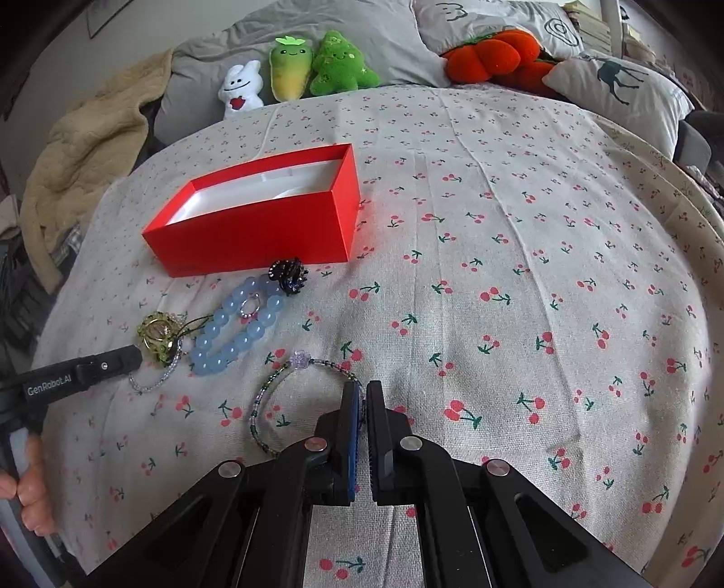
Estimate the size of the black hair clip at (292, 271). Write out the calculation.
Physical span ≈ 2.0 cm
Edges: (279, 285), (301, 262)
Apparent span = √((301 - 279)² + (285 - 262)²) = 32 px
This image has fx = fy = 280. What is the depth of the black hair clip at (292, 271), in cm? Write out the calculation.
Distance from the camera = focal length × physical span / apparent span = 280 × 2.0 / 32 = 17.5 cm
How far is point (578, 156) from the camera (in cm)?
25.9
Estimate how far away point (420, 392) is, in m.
0.127
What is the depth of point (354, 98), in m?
0.366
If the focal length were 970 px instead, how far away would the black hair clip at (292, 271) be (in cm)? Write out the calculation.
Distance from the camera = focal length × physical span / apparent span = 970 × 2.0 / 32 = 60.6 cm
